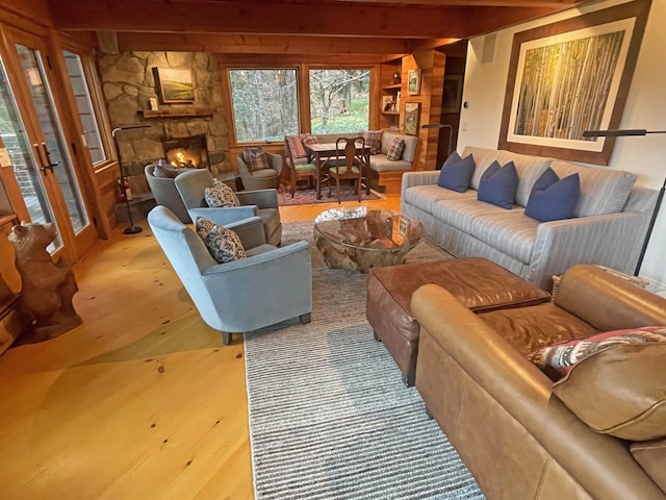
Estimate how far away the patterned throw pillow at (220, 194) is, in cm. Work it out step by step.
Opposite edges: (204, 198), (238, 198)
True span ≈ 29.6 cm
Span in the image = 238 - 204 = 34 px
Focal length ≈ 360 px
Depth = focal length * true span / span in the image = 360 * 29.6 / 34 = 313.4 cm
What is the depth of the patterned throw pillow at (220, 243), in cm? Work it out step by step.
Opposite edges: (200, 216), (230, 262)
True span ≈ 32.5 cm
Span in the image = sqrt((230 - 200)^2 + (262 - 216)^2) = 55 px
Depth = focal length * true span / span in the image = 360 * 32.5 / 55 = 212.7 cm
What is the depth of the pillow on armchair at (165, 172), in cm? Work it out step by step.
Opposite edges: (154, 168), (180, 173)
True span ≈ 30.8 cm
Span in the image = sqrt((180 - 154)^2 + (173 - 168)^2) = 26 px
Depth = focal length * true span / span in the image = 360 * 30.8 / 26 = 426.5 cm
